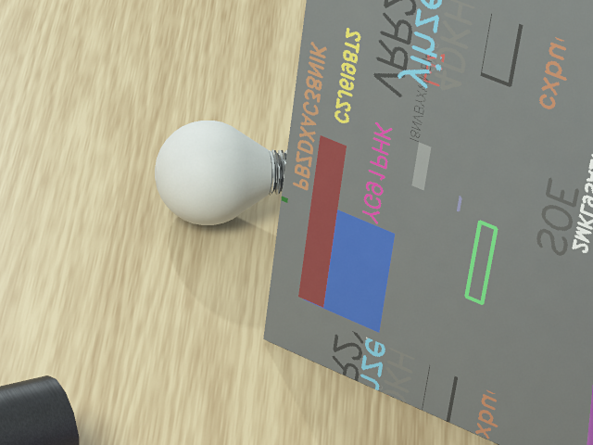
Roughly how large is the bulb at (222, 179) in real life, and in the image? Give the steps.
True size ~ 3.4 cm
Edge pixels: (159, 151), (263, 197)
Size in the image = sqrt((263 - 159)**2 + (197 - 151)**2) = 114 px
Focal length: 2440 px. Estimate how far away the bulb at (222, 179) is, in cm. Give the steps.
Depth = focal length * true size / size in the image = 2440 * 3.4 / 114 = 72.8 cm
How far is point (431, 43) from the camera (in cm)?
61.7
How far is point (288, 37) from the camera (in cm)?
83.8
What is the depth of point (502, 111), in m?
0.61
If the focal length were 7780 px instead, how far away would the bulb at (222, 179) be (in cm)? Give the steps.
Depth = focal length * true size / size in the image = 7780 * 3.4 / 114 = 232.0 cm
